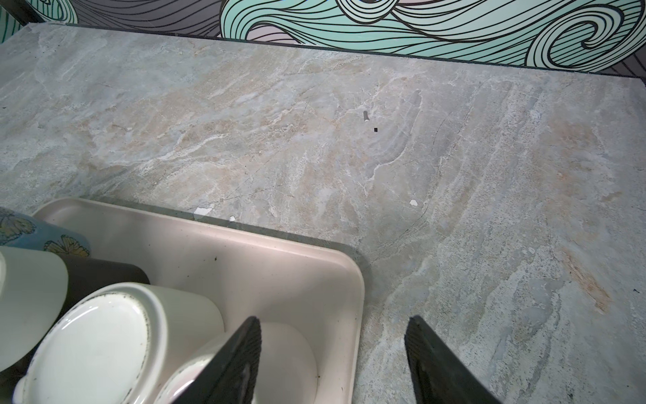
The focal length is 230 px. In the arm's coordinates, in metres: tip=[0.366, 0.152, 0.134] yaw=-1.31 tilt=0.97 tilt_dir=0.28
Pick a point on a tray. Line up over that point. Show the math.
Tray: at (294, 283)
Spot straight below the gripper: (333, 330)
Gap right in the picture ≈ -0.037 m
Gap up in the picture ≈ 0.039 m
Picture right, in the arm's axes = (cos(yaw), sin(yaw)) = (cos(-1.31), sin(-1.31)) = (0.258, -0.966)
Picture up, in the arm's axes = (-sin(yaw), cos(yaw)) = (0.966, 0.258)
Move = gap right × picture right + gap up × picture up = -0.037 × (0.258, -0.966) + 0.039 × (0.966, 0.258) = (0.028, 0.046) m
New position = tip + move = (0.366, 0.152) + (0.028, 0.046) = (0.394, 0.198) m
Length of the move = √(0.028² + 0.046²) = 0.054 m
Already lined up (within 0.02 m)? 0.054 ≥ 0.02, so no
